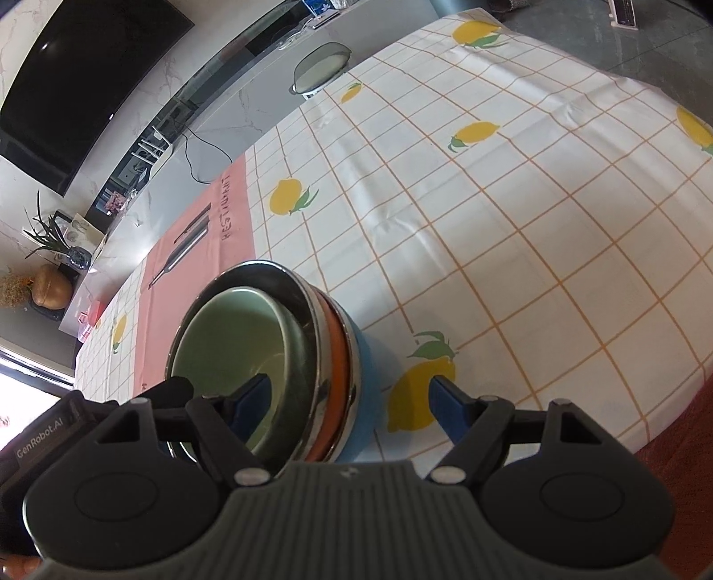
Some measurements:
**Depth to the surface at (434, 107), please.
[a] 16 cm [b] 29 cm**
b

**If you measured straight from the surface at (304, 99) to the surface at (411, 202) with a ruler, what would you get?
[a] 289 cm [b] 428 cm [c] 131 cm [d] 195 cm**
c

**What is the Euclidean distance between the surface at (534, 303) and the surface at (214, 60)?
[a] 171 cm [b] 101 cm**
a

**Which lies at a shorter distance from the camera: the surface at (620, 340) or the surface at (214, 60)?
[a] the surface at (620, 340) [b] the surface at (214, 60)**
a

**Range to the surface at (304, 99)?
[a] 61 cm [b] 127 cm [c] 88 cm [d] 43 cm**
b

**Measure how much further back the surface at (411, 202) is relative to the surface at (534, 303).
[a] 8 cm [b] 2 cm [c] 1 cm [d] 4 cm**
a

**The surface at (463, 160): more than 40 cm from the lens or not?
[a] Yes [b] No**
b

